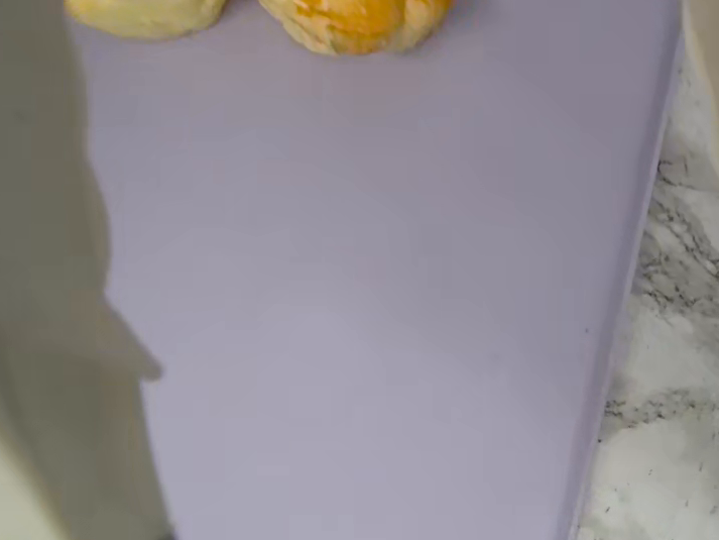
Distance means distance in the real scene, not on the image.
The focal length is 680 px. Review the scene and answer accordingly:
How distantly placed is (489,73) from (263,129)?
9.1 centimetres

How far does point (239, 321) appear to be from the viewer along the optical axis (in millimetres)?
266

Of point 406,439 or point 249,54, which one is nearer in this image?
point 406,439

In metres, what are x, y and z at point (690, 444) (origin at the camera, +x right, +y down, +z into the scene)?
(0.134, 0.066, 0.251)

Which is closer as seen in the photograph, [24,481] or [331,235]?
[24,481]

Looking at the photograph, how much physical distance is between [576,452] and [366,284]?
0.101 meters

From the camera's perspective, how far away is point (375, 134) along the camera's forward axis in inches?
11.09

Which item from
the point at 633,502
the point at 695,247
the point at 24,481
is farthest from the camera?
the point at 695,247

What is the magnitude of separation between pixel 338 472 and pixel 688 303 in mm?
156

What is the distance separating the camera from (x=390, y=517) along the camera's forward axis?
9.68 inches

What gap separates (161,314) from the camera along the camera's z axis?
0.267 m

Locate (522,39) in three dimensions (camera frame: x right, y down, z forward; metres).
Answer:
(0.070, -0.091, 0.291)

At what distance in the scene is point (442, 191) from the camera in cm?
27.5

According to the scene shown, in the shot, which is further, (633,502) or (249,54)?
(249,54)

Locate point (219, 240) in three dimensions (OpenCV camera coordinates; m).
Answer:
(-0.047, -0.008, 0.273)

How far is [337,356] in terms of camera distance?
0.856 ft

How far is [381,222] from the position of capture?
273mm

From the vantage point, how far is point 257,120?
28.4 cm

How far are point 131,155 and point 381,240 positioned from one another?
0.298 ft

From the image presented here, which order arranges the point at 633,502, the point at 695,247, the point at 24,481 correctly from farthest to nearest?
the point at 695,247 > the point at 633,502 > the point at 24,481

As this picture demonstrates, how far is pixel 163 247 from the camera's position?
27.3 cm

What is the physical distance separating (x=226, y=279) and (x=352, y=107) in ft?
0.258

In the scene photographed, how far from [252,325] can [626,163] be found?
0.162m
